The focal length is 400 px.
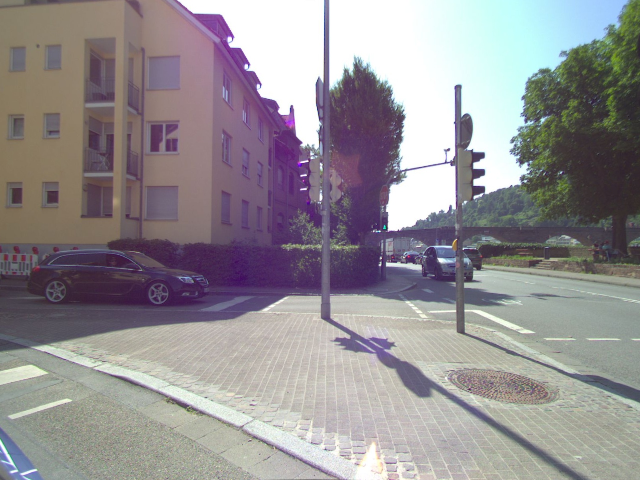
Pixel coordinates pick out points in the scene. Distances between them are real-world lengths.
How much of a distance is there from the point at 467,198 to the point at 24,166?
1769 centimetres

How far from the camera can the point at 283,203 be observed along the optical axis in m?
31.2

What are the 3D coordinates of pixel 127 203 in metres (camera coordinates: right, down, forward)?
(-8.42, -1.54, 17.30)

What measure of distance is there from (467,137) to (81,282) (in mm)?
9760

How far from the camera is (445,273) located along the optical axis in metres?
18.9

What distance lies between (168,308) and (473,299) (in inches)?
342

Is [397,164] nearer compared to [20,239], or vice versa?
[20,239]

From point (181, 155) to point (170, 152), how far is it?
12.9ft

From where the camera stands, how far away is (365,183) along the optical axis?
19.4m

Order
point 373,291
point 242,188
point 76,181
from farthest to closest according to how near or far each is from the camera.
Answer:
point 242,188 → point 76,181 → point 373,291

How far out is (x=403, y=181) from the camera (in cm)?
2466

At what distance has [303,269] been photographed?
15.9 m

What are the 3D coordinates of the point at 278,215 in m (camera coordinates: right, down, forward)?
(-3.18, -1.78, 30.16)

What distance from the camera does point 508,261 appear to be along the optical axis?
116 feet

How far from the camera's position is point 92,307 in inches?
381

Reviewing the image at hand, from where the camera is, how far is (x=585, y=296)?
12672mm

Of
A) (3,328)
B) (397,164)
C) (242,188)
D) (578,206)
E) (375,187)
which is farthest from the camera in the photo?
(578,206)

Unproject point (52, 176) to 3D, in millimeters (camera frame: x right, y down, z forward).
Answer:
(-10954, -2518, 16142)

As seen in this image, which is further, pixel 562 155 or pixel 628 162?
pixel 628 162

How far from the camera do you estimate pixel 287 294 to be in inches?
534

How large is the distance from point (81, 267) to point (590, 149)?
28.1 m

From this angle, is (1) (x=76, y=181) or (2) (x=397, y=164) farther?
(2) (x=397, y=164)

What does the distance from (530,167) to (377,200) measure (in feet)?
51.6
